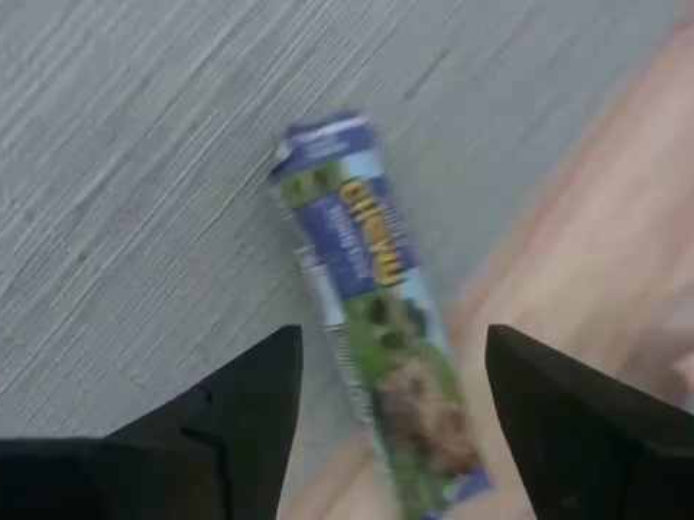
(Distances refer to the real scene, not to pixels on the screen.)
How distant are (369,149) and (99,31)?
0.319 feet

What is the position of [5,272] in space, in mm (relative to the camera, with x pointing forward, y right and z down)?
(151, -110, 4)

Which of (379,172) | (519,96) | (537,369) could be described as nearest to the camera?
(537,369)

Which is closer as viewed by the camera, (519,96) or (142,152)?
(142,152)

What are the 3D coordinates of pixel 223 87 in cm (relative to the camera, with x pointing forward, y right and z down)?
(16.1, -4.2, -5.9)

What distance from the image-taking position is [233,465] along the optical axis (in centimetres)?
6.3

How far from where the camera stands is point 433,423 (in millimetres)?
156

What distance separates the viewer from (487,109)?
0.18 m

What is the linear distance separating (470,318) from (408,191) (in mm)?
54

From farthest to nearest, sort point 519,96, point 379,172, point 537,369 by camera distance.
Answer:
point 519,96 > point 379,172 > point 537,369

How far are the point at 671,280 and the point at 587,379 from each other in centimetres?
15.1

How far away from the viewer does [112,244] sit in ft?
0.51

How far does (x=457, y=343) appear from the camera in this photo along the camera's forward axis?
178 millimetres

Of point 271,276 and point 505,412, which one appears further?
point 271,276

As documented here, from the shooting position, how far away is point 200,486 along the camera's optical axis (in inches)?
2.06

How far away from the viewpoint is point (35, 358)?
0.15 meters

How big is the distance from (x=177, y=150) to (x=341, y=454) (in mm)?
122

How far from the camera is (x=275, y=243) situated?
16.5 centimetres

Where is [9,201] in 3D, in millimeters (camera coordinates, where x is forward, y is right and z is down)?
(151, -109, -19)

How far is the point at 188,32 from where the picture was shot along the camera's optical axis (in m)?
0.16

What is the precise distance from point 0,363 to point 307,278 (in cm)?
10.3

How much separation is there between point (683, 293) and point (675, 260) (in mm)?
14

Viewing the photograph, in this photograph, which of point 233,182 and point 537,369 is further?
point 233,182
